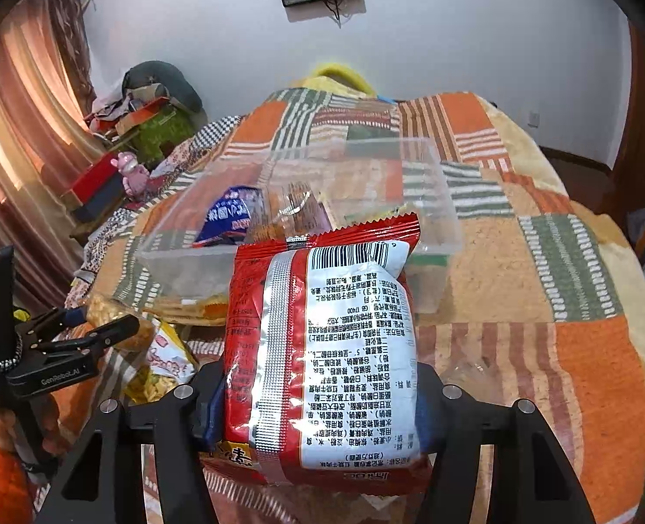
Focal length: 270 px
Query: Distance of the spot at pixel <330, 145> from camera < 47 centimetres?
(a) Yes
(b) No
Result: a
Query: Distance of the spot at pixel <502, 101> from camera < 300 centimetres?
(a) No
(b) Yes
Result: b
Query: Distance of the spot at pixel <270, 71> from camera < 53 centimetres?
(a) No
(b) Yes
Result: a
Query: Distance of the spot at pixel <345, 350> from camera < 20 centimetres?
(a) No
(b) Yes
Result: b
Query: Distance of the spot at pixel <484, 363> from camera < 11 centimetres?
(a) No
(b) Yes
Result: a
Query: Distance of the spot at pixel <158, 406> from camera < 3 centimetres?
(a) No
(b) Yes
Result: a
